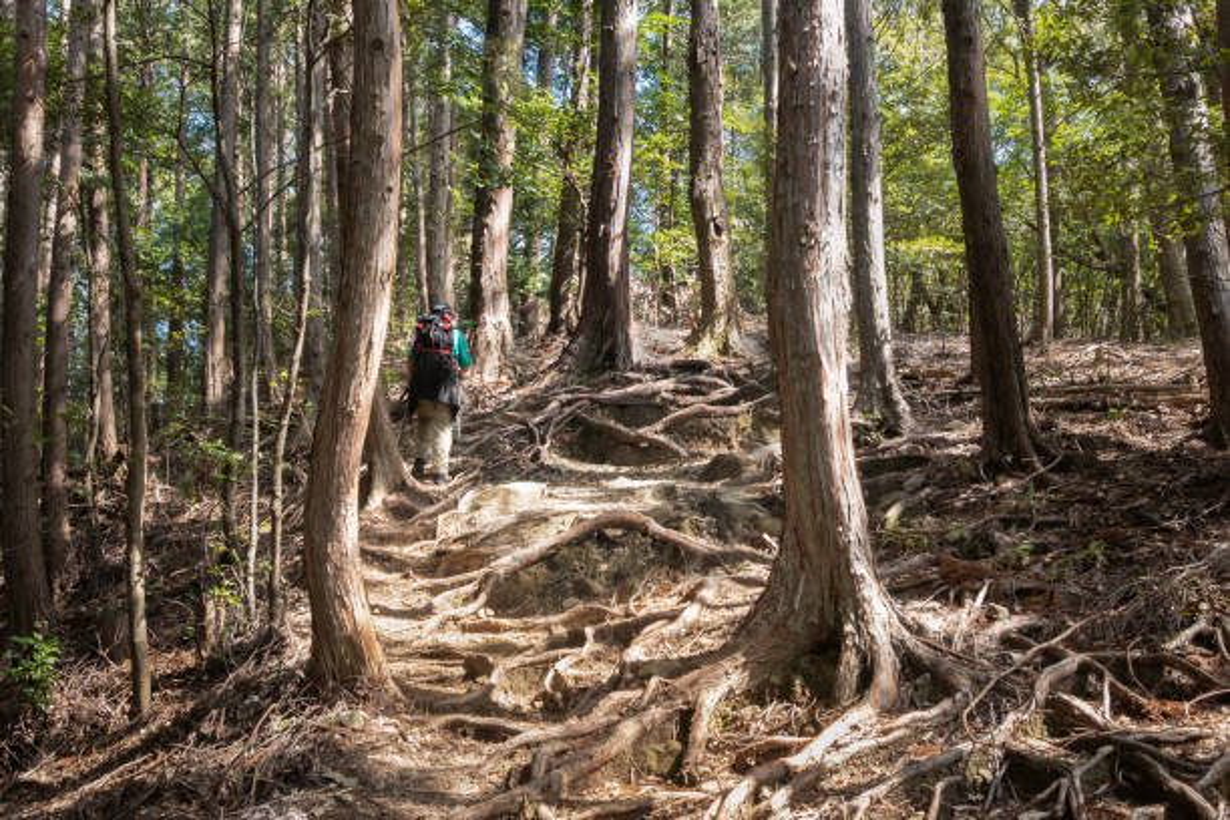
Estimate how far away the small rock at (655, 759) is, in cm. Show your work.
Endpoints: (634, 754), (681, 754)
True size ≈ 25.2 cm
Size in pixels = 681 − 634 = 47 px
Focal length ≈ 800 px
Depth = focal length × true size / size in pixels = 800 × 25.2 / 47 = 428.9 cm
